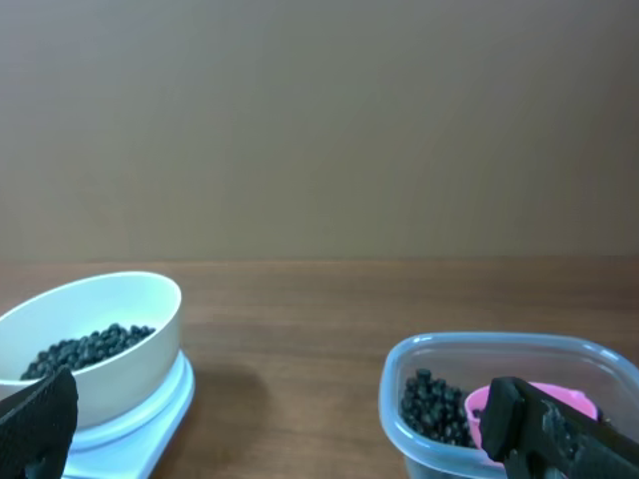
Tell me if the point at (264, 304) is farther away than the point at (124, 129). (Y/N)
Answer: N
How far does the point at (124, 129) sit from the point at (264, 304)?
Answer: The distance is about 34.7 centimeters.
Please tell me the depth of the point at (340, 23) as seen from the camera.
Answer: Close to 53.3 centimeters.
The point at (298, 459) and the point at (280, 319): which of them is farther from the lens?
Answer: The point at (280, 319), I'd say.
